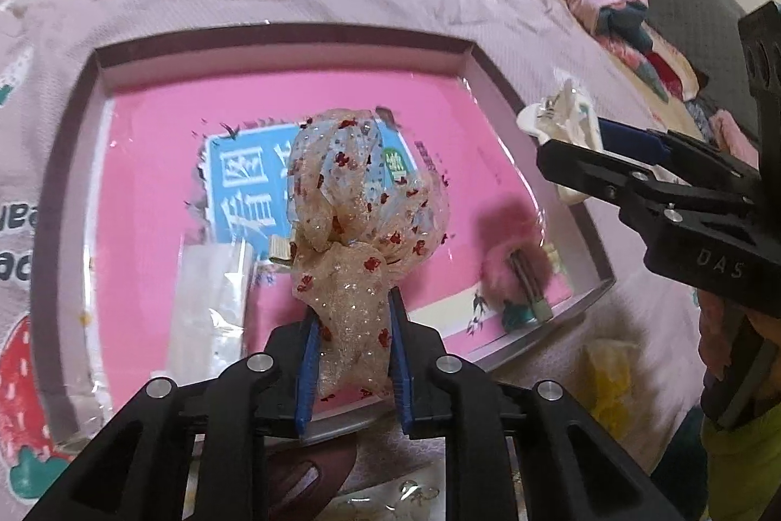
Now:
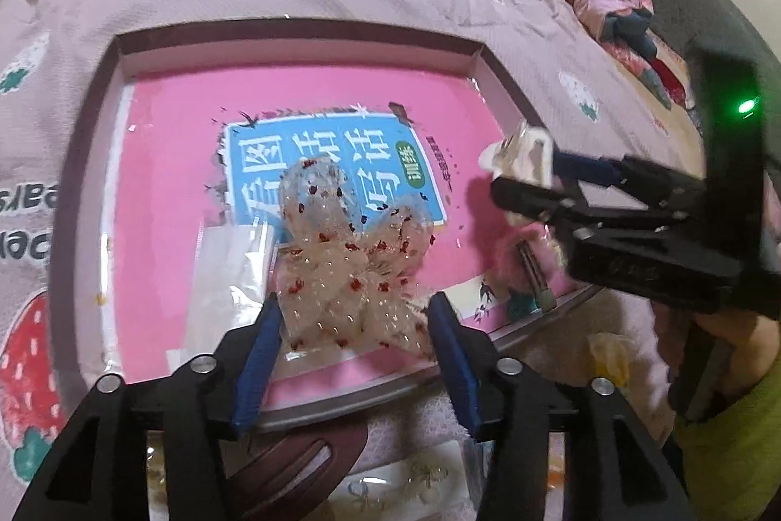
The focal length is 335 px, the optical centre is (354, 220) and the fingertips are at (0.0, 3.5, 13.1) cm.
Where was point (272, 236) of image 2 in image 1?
[251, 255]
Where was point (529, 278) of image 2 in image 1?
[524, 287]
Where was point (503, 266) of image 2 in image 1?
[497, 276]
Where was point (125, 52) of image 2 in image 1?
[104, 66]
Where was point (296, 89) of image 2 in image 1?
[279, 97]
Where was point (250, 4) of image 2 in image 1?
[233, 11]
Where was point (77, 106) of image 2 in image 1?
[58, 123]
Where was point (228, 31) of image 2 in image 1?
[209, 39]
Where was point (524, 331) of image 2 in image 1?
[523, 343]
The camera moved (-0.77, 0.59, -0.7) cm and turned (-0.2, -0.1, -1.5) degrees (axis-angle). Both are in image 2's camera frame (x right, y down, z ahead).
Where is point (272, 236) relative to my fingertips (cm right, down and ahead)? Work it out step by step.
In image 1: (251, 255)
Lens distortion: too large to triangulate
Depth ~ 14.3 cm
Right of the camera = (x - centre x) * depth / focal length = (272 - 354) * 14.3 / 335 = -3.5 cm
Down from the camera = (y - centre y) * depth / focal length = (236 - 220) * 14.3 / 335 = 0.7 cm
From the fingertips = (right, down, depth) - fingertips = (-3.5, 0.7, 14.3) - (0.0, 3.5, 13.1) = (-3.5, -2.8, 1.2) cm
Between the fingers? no
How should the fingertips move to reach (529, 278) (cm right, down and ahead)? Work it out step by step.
In image 1: (524, 287)
Lens distortion: too large to triangulate
Depth ~ 16.9 cm
Right of the camera ~ 9.9 cm
Down from the camera ~ 3.2 cm
From the fingertips = (right, down, depth) - fingertips = (9.9, 3.2, 16.9) - (0.0, 3.5, 13.1) = (9.9, -0.3, 3.8) cm
Between the fingers? no
